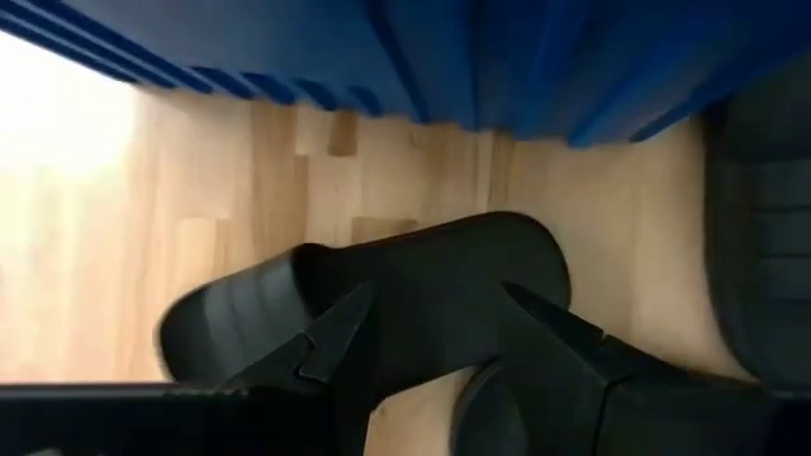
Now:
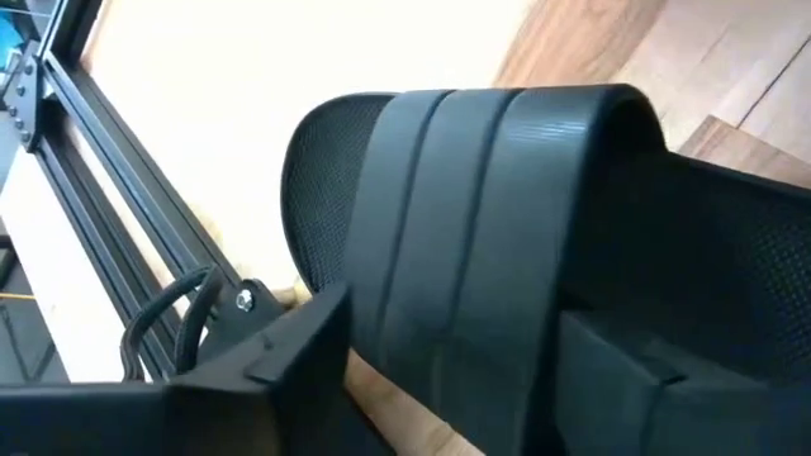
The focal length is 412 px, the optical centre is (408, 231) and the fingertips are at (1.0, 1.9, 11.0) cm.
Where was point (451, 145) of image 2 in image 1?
[246, 301]
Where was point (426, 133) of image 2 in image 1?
[232, 302]
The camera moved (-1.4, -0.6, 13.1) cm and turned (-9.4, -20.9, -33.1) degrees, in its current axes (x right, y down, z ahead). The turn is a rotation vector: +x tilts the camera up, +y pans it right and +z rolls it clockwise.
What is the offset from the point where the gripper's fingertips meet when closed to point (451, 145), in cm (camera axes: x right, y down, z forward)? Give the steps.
Match in image 1: (246, 301)
Lens distortion: small
Without the rotation = (246, 301) rotated by (9.4, 20.9, 33.1) degrees = (404, 182)
Parallax in x = 404 − 451 = -47 px
Pixels from centre = 404 − 408 = -4 px
Depth = (focal length × move right − pixels from centre × move ahead) / parallax = (412 × (-1.4) − (-4) × 13.1) / (-47) = (-576.8 − (-52.4)) / (-47) = -524.4 / (-47) = 11.2 cm
Right of the camera = (x − centre x) × depth / focal length = (451 − 408) × 11.2 / 412 = 1.2 cm
Down from the camera = (y − centre y) × depth / focal length = (145 − 231) × 11.2 / 412 = -2.3 cm
From the fingertips = (right, down, depth) − fingertips = (1.2, -2.3, 11.2) − (1.0, 1.9, 11.0) = (0.2, -4.2, 0.2) cm
Would the fingertips close on that exact spot? no
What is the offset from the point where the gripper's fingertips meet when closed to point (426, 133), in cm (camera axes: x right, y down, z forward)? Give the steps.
Match in image 1: (232, 302)
Lens distortion: small
Without the rotation = (232, 302) rotated by (9.4, 20.9, 33.1) degrees = (394, 176)
Parallax in y = 176 − 133 = 43 px
Pixels from centre = 176 − 231 = -55 px
Depth = (focal length × move down − pixels from centre × move ahead) / parallax = (412 × (-0.6) − (-55) × 13.1) / 43 = (-247.2 − (-720.5)) / 43 = 473.3 / 43 = 11.0 cm
Right of the camera = (x − centre x) × depth / focal length = (426 − 408) × 11.0 / 412 = 0.5 cm
Down from the camera = (y − centre y) × depth / focal length = (133 − 231) × 11.0 / 412 = -2.6 cm
From the fingertips = (right, down, depth) − fingertips = (0.5, -2.6, 11.0) − (1.0, 1.9, 11.0) = (-0.5, -4.5, 0.0) cm
Would the fingertips close on that exact spot? no
